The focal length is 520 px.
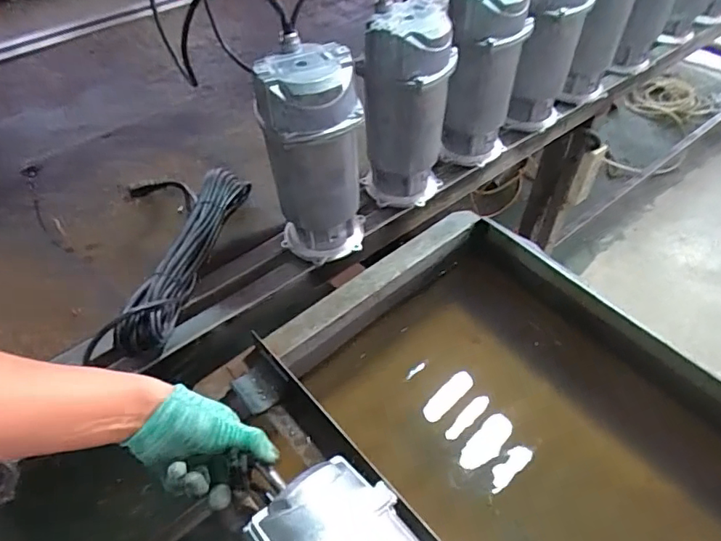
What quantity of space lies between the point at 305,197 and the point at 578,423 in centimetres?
54.5

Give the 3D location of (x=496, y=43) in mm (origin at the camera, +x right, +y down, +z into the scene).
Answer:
(207, -347, 792)

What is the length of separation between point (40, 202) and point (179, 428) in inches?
27.16

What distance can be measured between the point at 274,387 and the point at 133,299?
22.3 cm

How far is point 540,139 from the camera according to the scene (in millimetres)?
1053

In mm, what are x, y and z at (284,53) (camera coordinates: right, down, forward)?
(-95, -271, 650)

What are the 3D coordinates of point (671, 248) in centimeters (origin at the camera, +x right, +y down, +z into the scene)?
(115.6, -8.1, 191.4)

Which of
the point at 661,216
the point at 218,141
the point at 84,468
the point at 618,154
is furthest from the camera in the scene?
the point at 618,154

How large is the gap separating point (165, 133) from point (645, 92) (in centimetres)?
236.3

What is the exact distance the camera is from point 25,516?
1355mm

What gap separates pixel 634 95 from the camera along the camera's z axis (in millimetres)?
2525

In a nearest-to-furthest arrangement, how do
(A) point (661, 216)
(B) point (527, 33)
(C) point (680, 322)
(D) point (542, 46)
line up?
(B) point (527, 33) < (D) point (542, 46) < (C) point (680, 322) < (A) point (661, 216)

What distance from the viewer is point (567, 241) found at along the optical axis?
1.924 metres

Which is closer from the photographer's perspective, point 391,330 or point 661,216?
point 391,330

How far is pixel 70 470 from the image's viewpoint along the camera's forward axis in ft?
4.610

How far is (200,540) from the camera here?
4.312ft

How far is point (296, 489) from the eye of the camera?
47.0 cm

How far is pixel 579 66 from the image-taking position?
1.037 m

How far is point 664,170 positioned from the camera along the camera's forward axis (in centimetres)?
213.3

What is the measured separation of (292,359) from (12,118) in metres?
0.868

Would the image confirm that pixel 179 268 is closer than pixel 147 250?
Yes

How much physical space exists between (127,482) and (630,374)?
1.278m

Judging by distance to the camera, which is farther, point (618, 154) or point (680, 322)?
point (618, 154)
